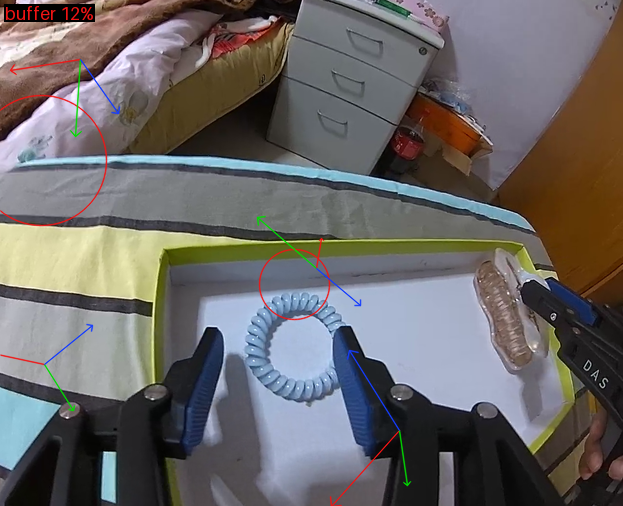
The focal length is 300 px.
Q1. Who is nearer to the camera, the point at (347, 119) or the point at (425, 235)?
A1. The point at (425, 235)

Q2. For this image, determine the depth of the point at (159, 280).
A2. ~110 mm

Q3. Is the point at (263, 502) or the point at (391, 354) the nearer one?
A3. The point at (263, 502)

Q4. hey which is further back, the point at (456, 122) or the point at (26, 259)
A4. The point at (456, 122)

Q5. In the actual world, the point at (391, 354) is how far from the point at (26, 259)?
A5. ~223 mm

